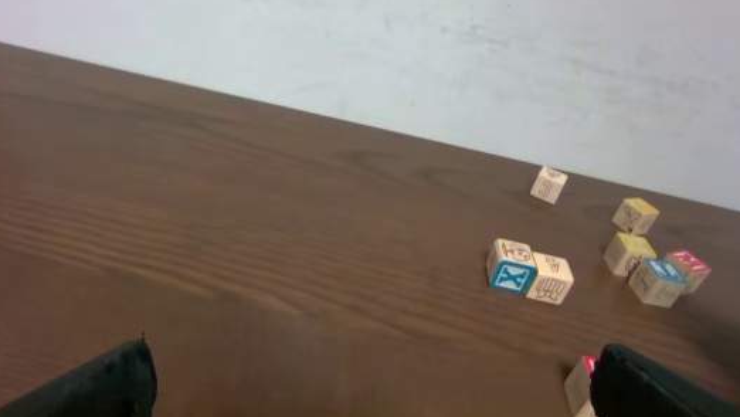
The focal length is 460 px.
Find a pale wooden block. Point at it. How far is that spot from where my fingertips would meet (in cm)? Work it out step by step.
Where the fingertips would meet: at (370, 367), depth ≈ 9.5 cm
Pale wooden block: at (552, 285), depth ≈ 37.3 cm
Forward = object depth − fingertip depth = 37.3 − 9.5 = 27.8 cm
Right of the fingertips ≈ 14.5 cm
Down from the fingertips ≈ 3.3 cm
Total distance = √(forward² + right² + down²) = √(27.8² + 14.5² + 3.3²) = 31.5 cm
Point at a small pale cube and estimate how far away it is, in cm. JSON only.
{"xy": [637, 214], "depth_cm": 50.4}
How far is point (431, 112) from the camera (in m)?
0.60
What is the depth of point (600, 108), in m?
0.58
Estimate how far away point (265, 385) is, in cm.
26.9
